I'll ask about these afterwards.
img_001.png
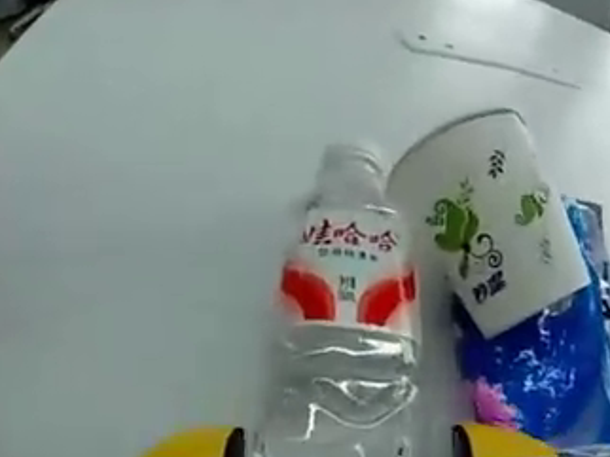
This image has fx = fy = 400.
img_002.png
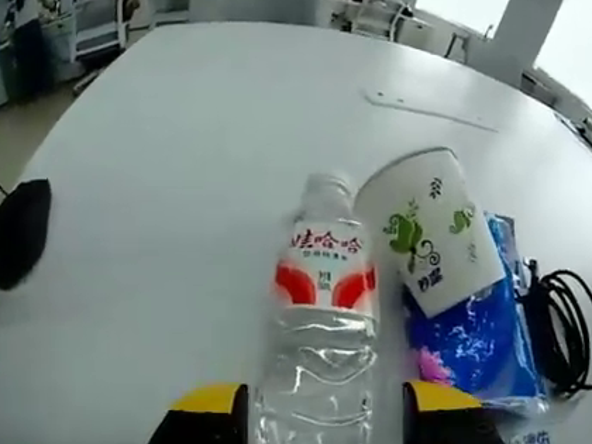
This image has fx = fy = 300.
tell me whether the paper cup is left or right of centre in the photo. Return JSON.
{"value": "right"}
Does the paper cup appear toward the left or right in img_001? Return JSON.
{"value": "right"}
